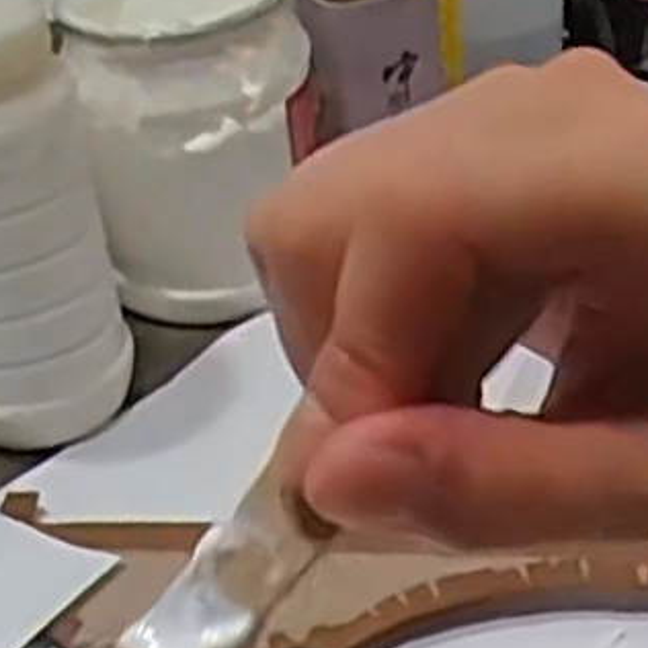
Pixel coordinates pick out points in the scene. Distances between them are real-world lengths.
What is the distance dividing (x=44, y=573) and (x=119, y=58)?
0.717ft

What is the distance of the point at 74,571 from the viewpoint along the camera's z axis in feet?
1.643

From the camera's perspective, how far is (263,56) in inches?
23.09

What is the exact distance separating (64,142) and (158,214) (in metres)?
0.129

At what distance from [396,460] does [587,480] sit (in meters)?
0.033

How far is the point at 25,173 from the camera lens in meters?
0.499

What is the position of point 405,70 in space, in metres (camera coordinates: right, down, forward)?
(0.042, -0.129, 0.677)

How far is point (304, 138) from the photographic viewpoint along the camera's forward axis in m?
0.613

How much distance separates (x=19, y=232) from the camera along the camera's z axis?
51.9 centimetres

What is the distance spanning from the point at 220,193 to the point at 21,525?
0.182 m

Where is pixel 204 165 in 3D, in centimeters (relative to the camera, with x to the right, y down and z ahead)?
(-5.5, -7.3, 61.3)

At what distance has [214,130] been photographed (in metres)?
0.584

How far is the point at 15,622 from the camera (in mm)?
497

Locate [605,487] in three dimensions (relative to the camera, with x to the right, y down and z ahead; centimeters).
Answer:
(4.2, 2.4, 19.2)

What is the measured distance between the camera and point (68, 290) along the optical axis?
1.796 feet

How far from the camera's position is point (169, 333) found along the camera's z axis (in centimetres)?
64.0
